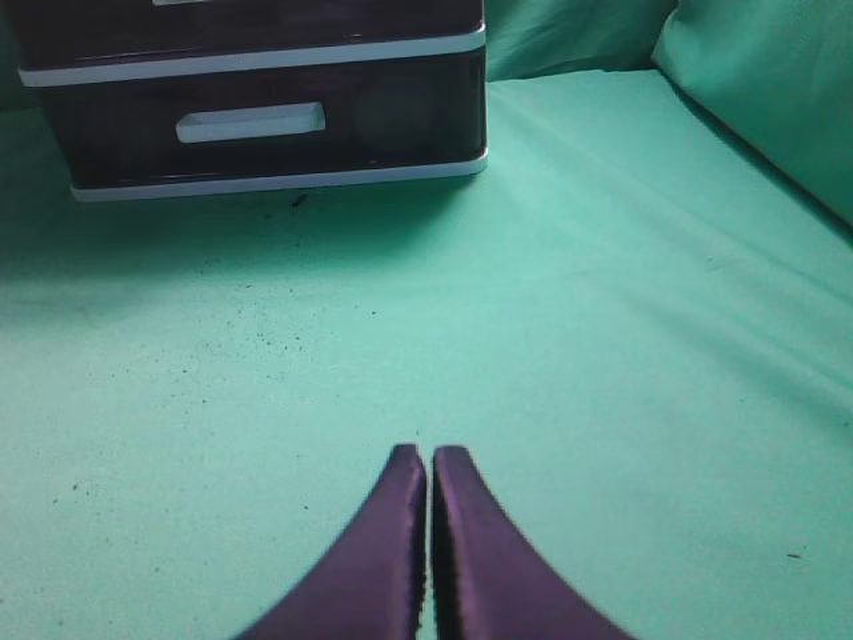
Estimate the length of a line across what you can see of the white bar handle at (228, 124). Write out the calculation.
True size ≈ 10.4 cm
Endpoints: (176, 129), (325, 116)
Size in pixels = √((325 − 176)² + (129 − 116)²) = 150 px
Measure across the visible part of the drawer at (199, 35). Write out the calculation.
True size ≈ 29.5 cm
Endpoints: (16, 35), (451, 35)
Size in pixels = 451 − 16 = 435 px
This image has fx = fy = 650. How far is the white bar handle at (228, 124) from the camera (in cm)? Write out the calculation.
Distance from the camera = focal length × true size / size in pixels = 650 × 10.4 / 150 = 45.1 cm
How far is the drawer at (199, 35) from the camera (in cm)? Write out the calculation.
Distance from the camera = focal length × true size / size in pixels = 650 × 29.5 / 435 = 44.1 cm
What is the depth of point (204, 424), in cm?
32.3
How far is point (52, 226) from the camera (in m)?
0.505
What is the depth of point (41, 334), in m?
0.397
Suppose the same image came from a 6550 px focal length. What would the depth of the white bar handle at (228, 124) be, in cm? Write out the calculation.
Distance from the camera = focal length × true size / size in pixels = 6550 × 10.4 / 150 = 454.1 cm
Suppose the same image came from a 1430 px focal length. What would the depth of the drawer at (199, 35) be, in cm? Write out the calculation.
Distance from the camera = focal length × true size / size in pixels = 1430 × 29.5 / 435 = 97.0 cm
